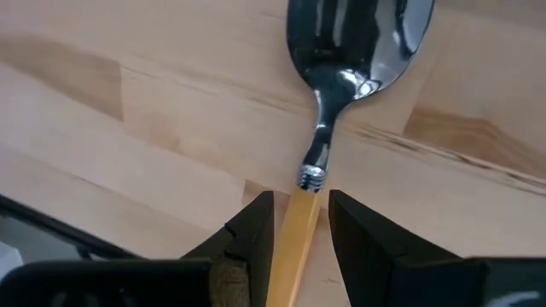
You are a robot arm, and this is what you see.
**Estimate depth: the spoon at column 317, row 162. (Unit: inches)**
4.5 inches.

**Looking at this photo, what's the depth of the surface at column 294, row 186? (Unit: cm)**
13.0 centimeters.

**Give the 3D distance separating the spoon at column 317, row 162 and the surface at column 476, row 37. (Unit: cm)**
6.7 centimeters.

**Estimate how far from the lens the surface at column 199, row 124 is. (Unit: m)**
0.131 meters.

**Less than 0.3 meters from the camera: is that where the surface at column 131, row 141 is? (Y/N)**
Y.

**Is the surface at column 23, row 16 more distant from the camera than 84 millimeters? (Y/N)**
Y.

